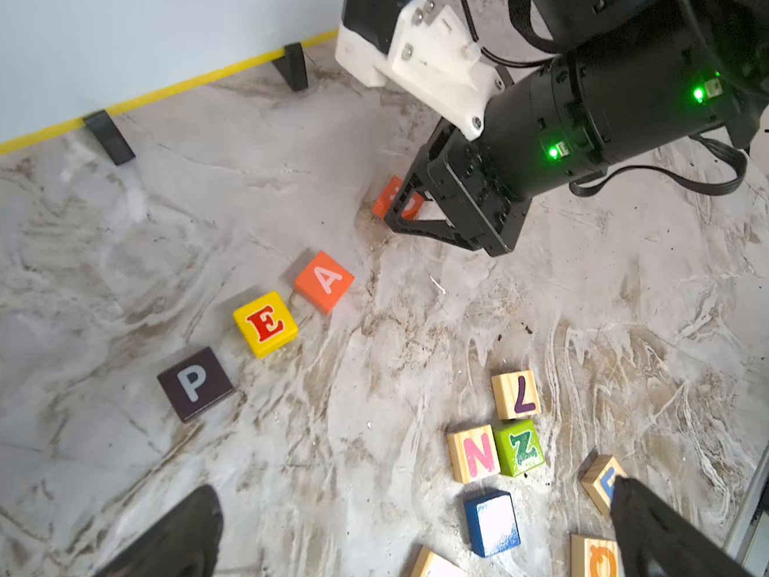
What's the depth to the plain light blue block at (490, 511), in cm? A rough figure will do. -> 26
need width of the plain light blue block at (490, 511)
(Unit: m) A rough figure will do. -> 0.03
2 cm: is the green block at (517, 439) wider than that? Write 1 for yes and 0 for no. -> 1
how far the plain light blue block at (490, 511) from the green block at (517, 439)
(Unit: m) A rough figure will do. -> 0.05
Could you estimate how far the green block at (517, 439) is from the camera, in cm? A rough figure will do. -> 27
